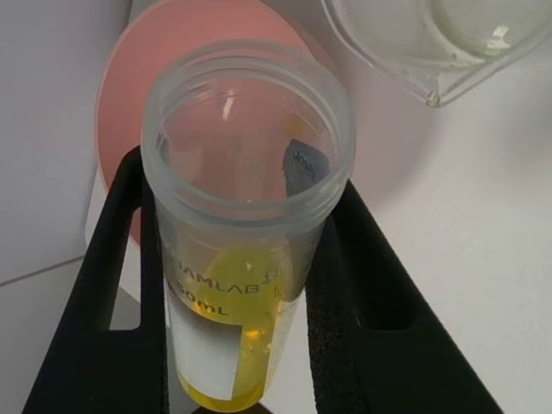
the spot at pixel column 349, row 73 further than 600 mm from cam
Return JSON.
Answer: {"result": false}
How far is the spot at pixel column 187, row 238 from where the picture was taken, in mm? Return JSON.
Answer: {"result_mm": 98}
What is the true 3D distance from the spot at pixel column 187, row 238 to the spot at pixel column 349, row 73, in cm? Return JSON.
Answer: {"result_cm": 22.7}
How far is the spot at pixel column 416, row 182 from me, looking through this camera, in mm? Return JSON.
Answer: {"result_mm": 298}
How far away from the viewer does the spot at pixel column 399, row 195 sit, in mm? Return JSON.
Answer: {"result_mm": 304}
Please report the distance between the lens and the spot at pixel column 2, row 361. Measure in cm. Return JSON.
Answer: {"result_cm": 42.7}
